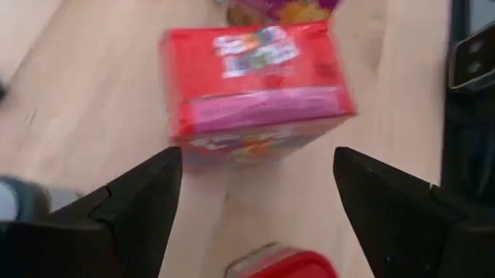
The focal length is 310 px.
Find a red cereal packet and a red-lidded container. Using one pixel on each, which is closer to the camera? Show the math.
Red cereal packet: pixel (258, 91), depth ≈ 11.2 cm
Red-lidded container: pixel (279, 261), depth ≈ 13.8 cm
Depths: 11.2 < 13.8
Closer to the camera: red cereal packet
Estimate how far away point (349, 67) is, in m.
0.26
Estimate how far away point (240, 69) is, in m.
0.11
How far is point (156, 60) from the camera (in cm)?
25.1
